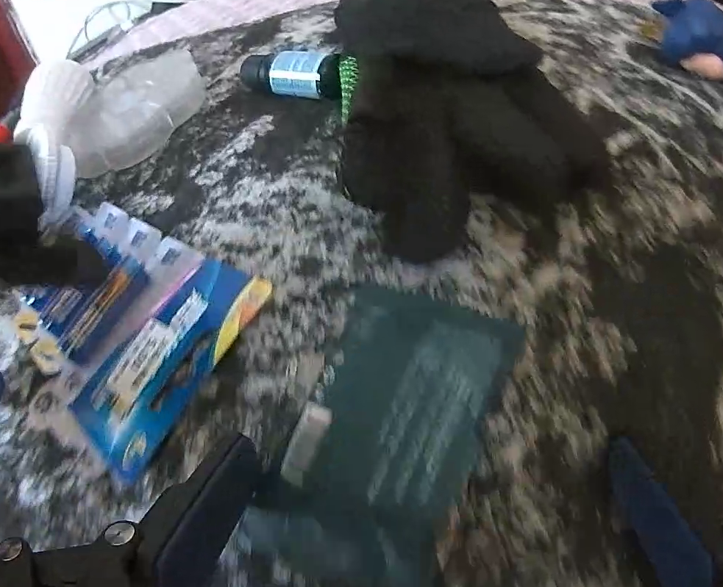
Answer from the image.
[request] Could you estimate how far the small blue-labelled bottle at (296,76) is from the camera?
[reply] 21.0 centimetres.
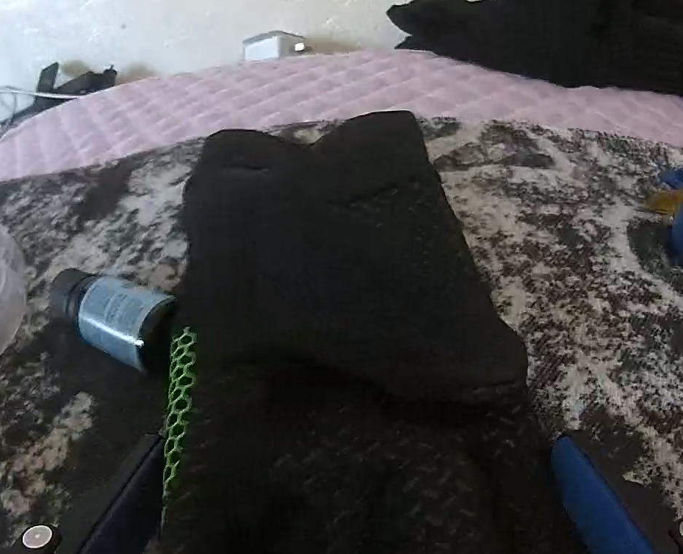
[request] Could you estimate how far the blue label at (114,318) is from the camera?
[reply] 12.9 centimetres.
